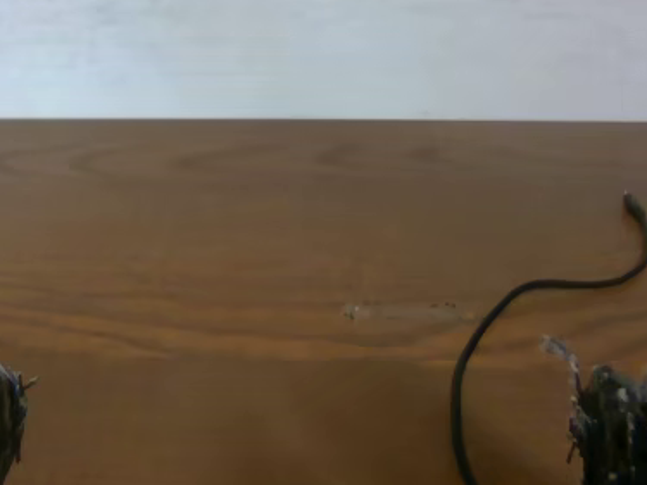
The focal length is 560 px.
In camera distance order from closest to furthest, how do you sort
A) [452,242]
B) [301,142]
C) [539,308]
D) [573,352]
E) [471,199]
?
1. [573,352]
2. [539,308]
3. [452,242]
4. [471,199]
5. [301,142]

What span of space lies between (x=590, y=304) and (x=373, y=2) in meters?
0.35

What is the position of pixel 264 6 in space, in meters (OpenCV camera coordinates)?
(-0.058, -0.233, 0.542)

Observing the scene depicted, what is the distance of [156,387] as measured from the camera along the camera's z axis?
11.91 inches

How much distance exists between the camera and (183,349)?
0.33 m

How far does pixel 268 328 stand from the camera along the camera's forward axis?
1.122 feet

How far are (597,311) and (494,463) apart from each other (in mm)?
139

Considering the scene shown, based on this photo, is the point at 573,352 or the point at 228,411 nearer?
the point at 228,411

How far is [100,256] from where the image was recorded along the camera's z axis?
400mm

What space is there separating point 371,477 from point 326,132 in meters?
0.39

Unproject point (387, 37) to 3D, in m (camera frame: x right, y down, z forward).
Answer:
(0.063, -0.206, 0.562)

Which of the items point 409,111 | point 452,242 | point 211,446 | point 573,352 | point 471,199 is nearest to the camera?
point 211,446

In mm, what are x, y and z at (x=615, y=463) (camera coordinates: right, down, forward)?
(42, 32, 84)

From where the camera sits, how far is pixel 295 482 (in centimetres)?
26.0

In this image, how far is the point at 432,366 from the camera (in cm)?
31.8

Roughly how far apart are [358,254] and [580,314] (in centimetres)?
14.6

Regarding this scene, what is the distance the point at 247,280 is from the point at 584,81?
1.398ft

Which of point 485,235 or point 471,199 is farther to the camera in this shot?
point 471,199

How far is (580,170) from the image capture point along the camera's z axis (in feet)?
1.68

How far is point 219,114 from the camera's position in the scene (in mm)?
606

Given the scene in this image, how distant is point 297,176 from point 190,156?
0.11 metres

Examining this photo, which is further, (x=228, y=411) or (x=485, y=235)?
(x=485, y=235)

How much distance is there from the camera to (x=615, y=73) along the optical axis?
0.58 m
